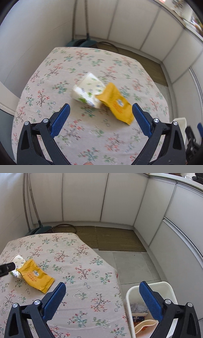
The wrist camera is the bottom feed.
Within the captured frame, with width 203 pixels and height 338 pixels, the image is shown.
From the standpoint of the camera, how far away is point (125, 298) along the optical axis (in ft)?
0.81

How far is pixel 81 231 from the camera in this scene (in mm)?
921

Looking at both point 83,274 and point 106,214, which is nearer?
point 83,274

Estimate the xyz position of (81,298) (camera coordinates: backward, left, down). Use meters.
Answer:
(-0.235, 0.058, 0.121)

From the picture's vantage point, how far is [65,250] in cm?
35.1

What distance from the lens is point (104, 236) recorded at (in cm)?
91.7

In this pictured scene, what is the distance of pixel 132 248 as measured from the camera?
0.85 metres

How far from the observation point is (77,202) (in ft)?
2.49

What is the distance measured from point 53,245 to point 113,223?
2.652ft

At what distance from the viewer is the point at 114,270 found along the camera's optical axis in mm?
335

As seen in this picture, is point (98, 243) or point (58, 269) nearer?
point (58, 269)

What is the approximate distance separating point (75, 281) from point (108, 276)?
11.2cm

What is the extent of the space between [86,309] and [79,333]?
2.93 inches

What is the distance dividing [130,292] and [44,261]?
327mm

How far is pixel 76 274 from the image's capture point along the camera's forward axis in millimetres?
288

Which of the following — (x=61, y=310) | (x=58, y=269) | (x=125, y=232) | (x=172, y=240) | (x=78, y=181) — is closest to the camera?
(x=61, y=310)

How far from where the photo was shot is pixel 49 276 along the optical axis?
0.26 metres

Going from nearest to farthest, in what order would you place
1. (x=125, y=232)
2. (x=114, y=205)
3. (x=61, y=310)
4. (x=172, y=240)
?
1. (x=61, y=310)
2. (x=172, y=240)
3. (x=114, y=205)
4. (x=125, y=232)

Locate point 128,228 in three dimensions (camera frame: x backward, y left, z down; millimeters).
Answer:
(-1075, -339, -335)

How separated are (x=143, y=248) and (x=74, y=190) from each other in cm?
88.5

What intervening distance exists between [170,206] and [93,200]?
0.68m

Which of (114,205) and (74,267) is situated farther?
(114,205)

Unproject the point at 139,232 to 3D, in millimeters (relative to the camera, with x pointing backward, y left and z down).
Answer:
(-905, -412, -246)
